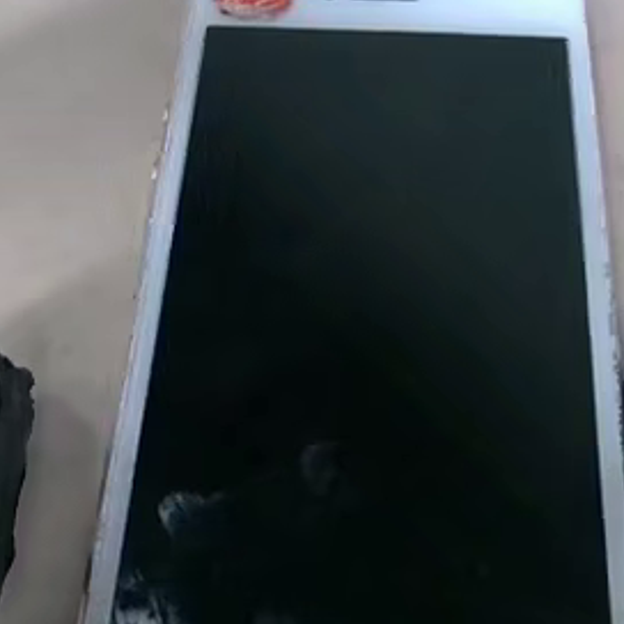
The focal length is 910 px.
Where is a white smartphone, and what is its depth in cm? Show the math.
Position in the image: (370, 404)
Edges: (120, 416), (620, 416)
Apparent size = 620 - 120 = 500 px
True size ≈ 5.3 cm
Distance from the camera = focal length * true size / apparent size = 910 * 5.3 / 500 = 9.6 cm
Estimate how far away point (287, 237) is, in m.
0.107
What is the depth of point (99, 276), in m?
0.114
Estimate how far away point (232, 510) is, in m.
0.092
